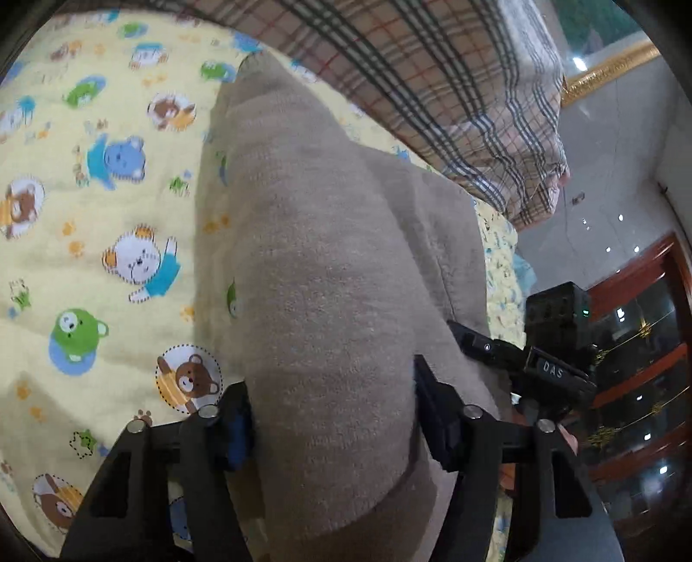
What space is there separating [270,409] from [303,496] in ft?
0.101

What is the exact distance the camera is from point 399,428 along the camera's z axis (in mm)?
77

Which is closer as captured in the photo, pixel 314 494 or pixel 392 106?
pixel 314 494

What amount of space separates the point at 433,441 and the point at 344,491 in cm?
3.2

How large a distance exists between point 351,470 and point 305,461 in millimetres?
14

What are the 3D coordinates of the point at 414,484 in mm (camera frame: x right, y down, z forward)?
(26, 68, 74)

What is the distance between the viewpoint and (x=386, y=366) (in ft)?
0.272

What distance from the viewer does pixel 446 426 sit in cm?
6.8

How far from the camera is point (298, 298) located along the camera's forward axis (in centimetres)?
8.3

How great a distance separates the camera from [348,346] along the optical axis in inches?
3.16

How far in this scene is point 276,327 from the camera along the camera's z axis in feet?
0.266

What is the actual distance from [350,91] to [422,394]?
0.254 meters

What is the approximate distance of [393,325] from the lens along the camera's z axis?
0.299ft

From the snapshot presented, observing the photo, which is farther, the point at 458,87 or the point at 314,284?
the point at 458,87

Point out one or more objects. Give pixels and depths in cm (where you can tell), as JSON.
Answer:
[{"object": "yellow bear-print bedsheet", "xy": [87, 241]}, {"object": "folded beige fleece garment", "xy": [320, 268], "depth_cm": 8.7}, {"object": "plaid quilt", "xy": [432, 78], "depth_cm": 19.4}]

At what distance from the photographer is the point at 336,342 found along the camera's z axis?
8.0 cm

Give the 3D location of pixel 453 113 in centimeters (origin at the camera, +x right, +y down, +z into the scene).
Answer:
(12.9, -20.1, 23.5)

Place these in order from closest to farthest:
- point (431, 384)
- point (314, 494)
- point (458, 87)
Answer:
point (314, 494)
point (431, 384)
point (458, 87)
